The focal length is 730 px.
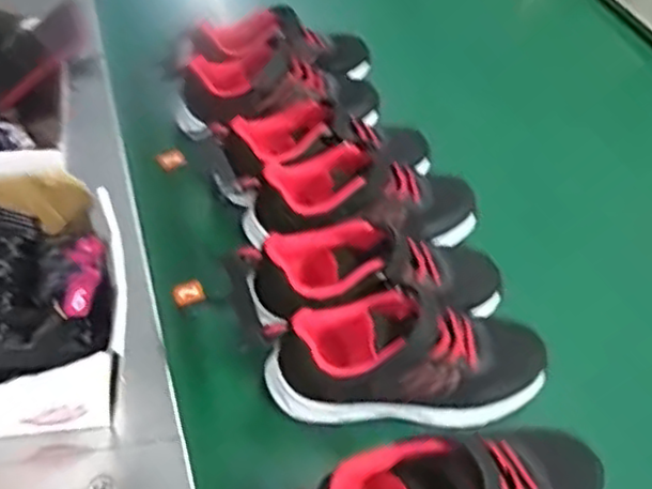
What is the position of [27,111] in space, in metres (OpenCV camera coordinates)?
(-0.321, -0.144, 0.754)

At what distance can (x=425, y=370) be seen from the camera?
1.892 feet

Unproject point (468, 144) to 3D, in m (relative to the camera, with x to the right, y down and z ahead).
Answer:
(0.385, -0.272, 2.107)

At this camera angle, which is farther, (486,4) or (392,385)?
(486,4)

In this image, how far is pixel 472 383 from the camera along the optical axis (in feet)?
1.939

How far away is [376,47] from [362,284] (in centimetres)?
154.6

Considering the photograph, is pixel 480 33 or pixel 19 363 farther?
pixel 480 33

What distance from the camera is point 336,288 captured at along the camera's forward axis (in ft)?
2.002

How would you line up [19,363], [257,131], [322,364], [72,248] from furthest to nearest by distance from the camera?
[257,131] > [322,364] > [72,248] > [19,363]

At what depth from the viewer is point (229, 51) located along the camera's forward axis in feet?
2.749

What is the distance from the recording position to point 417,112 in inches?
82.72

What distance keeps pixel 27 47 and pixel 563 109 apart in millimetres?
1582

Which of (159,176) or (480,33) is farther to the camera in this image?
(480,33)

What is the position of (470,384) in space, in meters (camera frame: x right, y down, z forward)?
(0.112, 0.110, 0.591)

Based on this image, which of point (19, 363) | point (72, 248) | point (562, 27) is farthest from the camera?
point (562, 27)

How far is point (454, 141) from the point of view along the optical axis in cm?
211.0

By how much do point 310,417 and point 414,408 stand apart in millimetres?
83

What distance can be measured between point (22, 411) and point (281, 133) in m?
0.398

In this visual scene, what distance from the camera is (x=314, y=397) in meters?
0.583

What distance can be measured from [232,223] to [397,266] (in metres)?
0.212

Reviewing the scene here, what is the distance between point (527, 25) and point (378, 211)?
143.5 cm

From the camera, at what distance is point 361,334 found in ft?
1.968

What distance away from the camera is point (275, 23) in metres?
0.861
